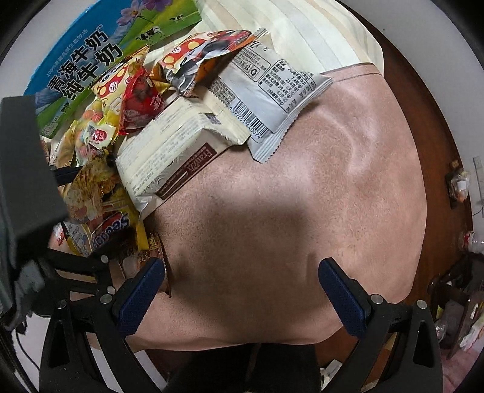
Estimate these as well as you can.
<question>Along the viewing direction, how far away is the grey packet near 269,91 (centimetres)? A rough figure will do.</question>
<answer>10</answer>
<question>Along the viewing direction, how far away is the wafer pack near 169,151 (centimetres)? A rough figure will do.</question>
<answer>10</answer>
<question>Along the viewing direction, how far away is the pink blanket near 288,194 (centimetres)? A rough figure will do.</question>
<answer>12</answer>
<question>Along the viewing direction, how far away is the point at 136,259 (centimetres)? A rough figure will do.</question>
<answer>14</answer>
<question>Along the viewing direction, how far away is the point at 217,303 (centimetres)? A rough figure will do.</question>
<answer>13</answer>
<question>Along the viewing direction, how far away is the point at 209,209 (centimetres)? A rough figure will do.</question>
<answer>13</answer>
<question>Need depth of the point at 154,331 from the camera. In centimetres, please. A rough figure will do.</question>
<answer>15</answer>
